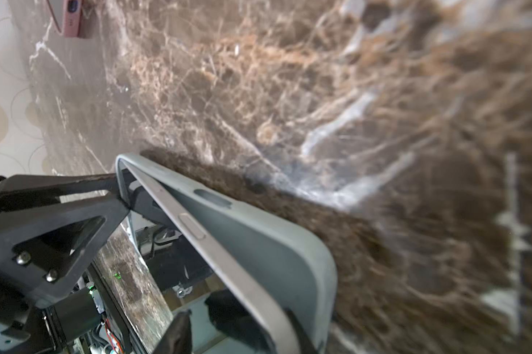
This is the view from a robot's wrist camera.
Horizontally, the phone seen at (61,9) is offset from the gripper to the left.
Along the tool axis, the phone seen at (61,9) sits beyond the tool tip by 6 in.
To be aimed dead at the phone seen at (61,9), I should move in my camera view up.
